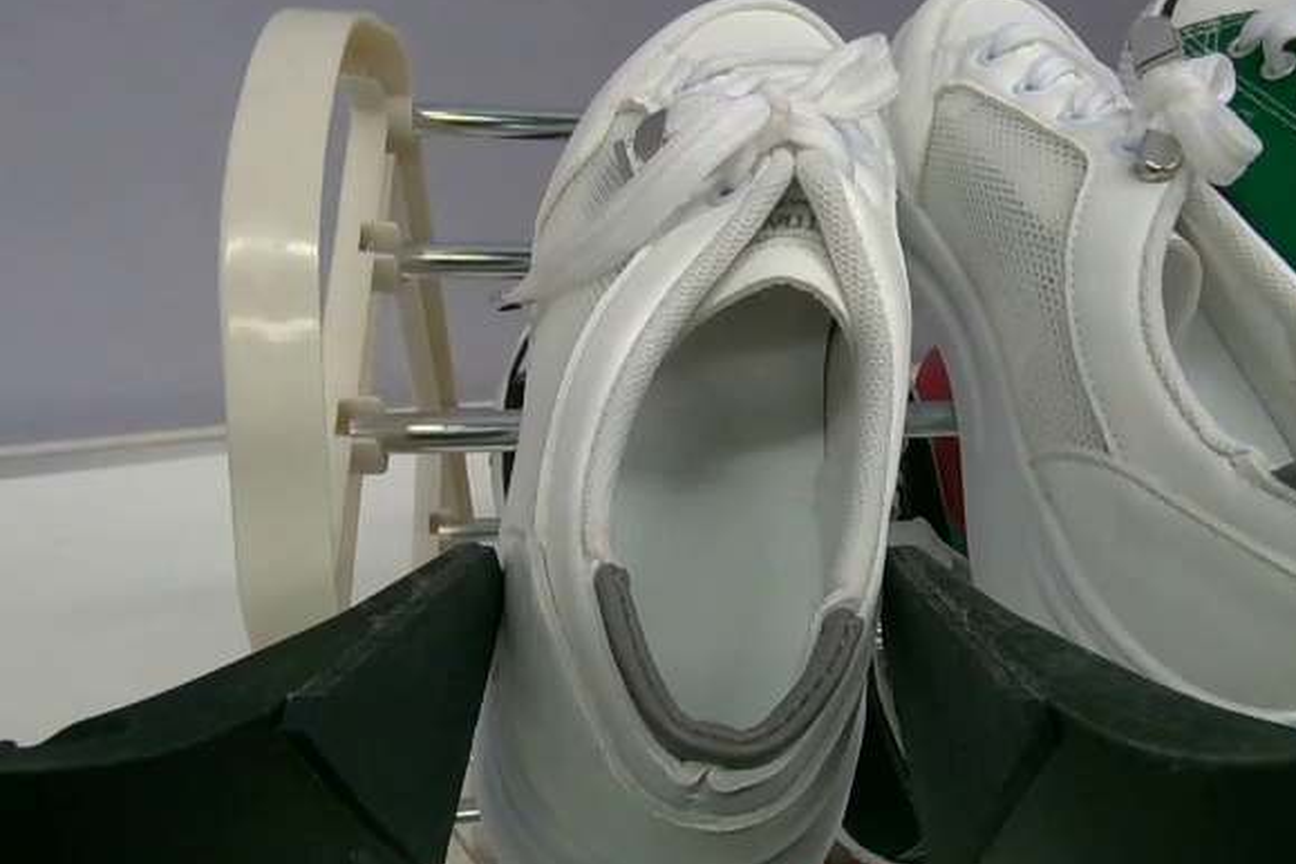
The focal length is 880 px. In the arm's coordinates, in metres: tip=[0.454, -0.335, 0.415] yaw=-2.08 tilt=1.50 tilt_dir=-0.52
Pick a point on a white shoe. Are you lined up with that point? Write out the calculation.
White shoe: pixel (717, 477)
Going straight down, the gripper lands at: (683, 573)
Error right in the picture ≈ 0.004 m
Error up in the picture ≈ 0.015 m
Picture right, in the arm's axes = (cos(yaw), sin(yaw)) = (cos(-2.08), sin(-2.08)) = (-0.487, -0.873)
Picture up, in the arm's axes = (-sin(yaw), cos(yaw)) = (0.873, -0.487)
Move = error right × picture right + error up × picture up = 0.004 × (-0.487, -0.873) + 0.015 × (0.873, -0.487) = (0.011, -0.011) m
Target = tip + move = (0.454, -0.335) + (0.011, -0.011) = (0.465, -0.346) m
Distance to move = √(0.011² + (-0.011)²) = 0.016 m
Lined up (within 0.02 m)? 0.016 < 0.02, so yes
